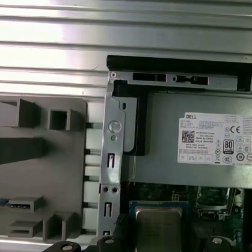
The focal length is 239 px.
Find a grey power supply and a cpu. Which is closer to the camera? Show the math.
Grey power supply: pixel (216, 142), depth ≈ 19.8 cm
Cpu: pixel (157, 231), depth ≈ 14.8 cm
Comparison: 14.8 < 19.8
Closer to the camera: cpu
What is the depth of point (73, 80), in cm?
36.3
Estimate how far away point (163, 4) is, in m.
0.366
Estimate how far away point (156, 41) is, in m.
0.364
